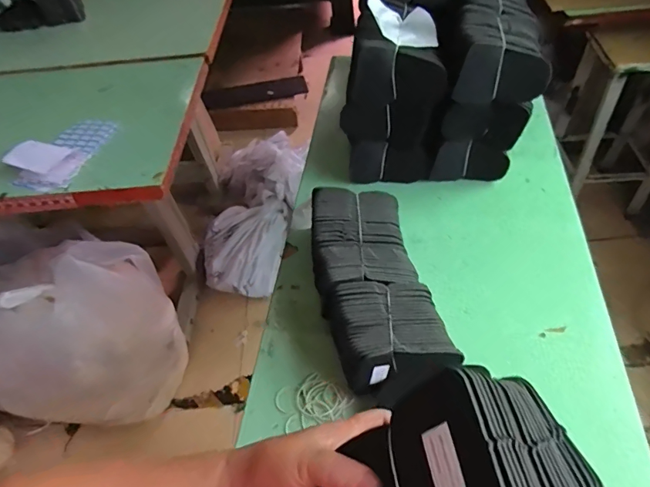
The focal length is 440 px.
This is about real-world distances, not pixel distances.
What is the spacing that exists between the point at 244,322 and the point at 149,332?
37.9 centimetres

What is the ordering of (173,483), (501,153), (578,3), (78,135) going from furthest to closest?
(578,3), (78,135), (501,153), (173,483)

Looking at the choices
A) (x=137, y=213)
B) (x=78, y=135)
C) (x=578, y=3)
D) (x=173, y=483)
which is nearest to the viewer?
(x=173, y=483)

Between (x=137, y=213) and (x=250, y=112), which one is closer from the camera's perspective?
(x=137, y=213)

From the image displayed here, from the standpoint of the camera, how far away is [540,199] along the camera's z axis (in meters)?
0.782

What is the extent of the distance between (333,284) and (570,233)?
0.426 m

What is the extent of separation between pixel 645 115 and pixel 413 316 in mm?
1463

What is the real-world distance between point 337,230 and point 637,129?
1468mm

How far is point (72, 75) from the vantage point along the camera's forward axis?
1267 mm

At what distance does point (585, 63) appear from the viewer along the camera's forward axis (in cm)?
137.8

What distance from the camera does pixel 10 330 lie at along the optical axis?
3.748 feet

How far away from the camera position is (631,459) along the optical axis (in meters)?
0.513

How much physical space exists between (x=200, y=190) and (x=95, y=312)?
1007 mm

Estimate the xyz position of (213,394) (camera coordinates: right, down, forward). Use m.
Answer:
(-0.348, 0.475, 1.426)

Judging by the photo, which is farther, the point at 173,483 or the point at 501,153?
the point at 501,153

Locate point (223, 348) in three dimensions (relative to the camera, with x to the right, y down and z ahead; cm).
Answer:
(-33.4, 35.3, 151.3)

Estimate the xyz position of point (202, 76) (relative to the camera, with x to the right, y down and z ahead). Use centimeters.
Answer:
(-32.5, -44.7, 121.5)

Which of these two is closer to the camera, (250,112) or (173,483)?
(173,483)

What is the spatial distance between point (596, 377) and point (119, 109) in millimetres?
1292

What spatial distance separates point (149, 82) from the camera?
1256 mm

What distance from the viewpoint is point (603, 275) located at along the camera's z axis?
145.5cm

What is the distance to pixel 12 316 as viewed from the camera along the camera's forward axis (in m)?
1.127

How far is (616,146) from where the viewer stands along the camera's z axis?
5.321ft
